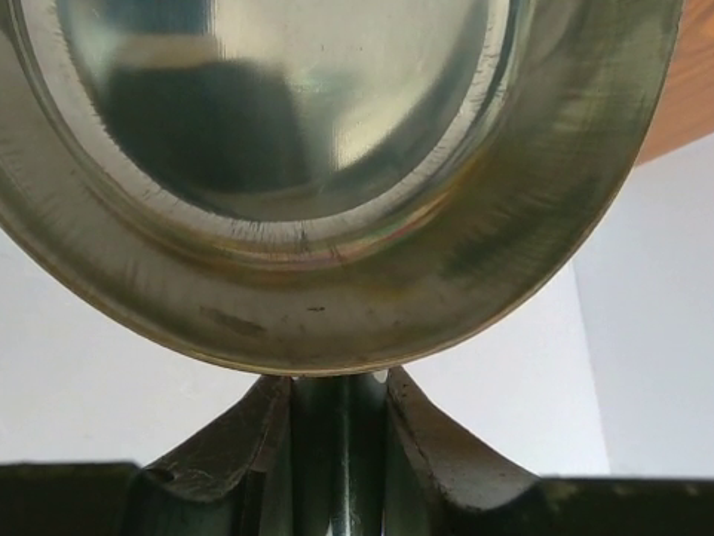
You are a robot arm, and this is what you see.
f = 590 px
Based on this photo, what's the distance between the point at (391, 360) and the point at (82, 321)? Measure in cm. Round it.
Roughly 37 cm
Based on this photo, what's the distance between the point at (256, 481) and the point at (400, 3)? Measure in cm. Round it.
Roughly 9 cm
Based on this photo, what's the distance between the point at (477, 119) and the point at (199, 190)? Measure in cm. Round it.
Roughly 6 cm
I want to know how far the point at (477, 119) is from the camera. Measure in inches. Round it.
Roughly 5 in
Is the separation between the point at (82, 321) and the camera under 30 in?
Yes
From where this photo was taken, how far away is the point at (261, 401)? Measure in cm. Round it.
Roughly 10 cm
